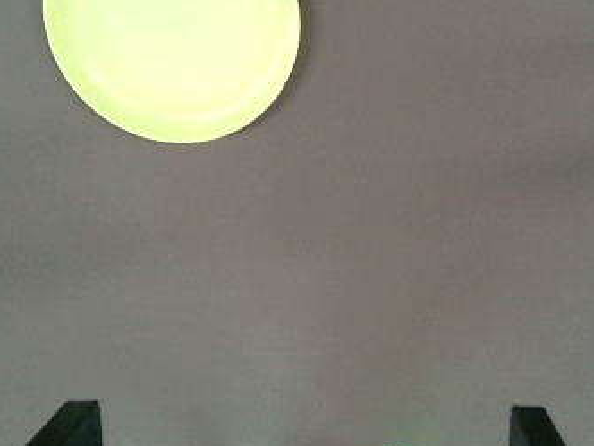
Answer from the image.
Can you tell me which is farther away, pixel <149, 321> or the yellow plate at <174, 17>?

pixel <149, 321>

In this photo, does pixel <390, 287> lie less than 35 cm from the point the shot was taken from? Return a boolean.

false

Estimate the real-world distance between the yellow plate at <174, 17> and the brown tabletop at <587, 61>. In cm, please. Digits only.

31.4

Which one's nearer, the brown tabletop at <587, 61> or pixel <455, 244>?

brown tabletop at <587, 61>

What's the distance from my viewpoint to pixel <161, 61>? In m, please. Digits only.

0.525

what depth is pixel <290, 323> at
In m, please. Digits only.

0.629

